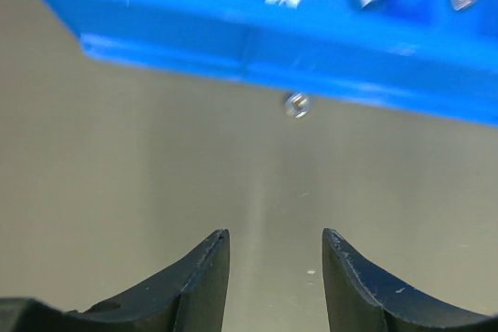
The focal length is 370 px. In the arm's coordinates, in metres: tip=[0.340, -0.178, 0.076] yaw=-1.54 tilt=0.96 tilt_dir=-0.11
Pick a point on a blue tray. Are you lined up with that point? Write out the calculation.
Blue tray: pixel (295, 60)
Going straight down, the gripper lands at: (255, 232)
Error right in the image ≈ 0.015 m
Error up in the image ≈ 0.085 m
Image right, in the arm's axes = (cos(yaw), sin(yaw)) = (cos(-1.54), sin(-1.54)) = (0.031, -1.000)
Image up, in the arm's axes = (-sin(yaw), cos(yaw)) = (1.000, 0.031)
Move = error right × image right + error up × image up = 0.015 × (0.031, -1.000) + 0.085 × (1.000, 0.031) = (0.085, -0.012) m
Target = tip + move = (0.340, -0.178) + (0.085, -0.012) = (0.425, -0.190) m
Distance to move = √(0.085² + (-0.012)²) = 0.086 m
Lined up (within 0.02 m)? 0.086 ≥ 0.02, so no
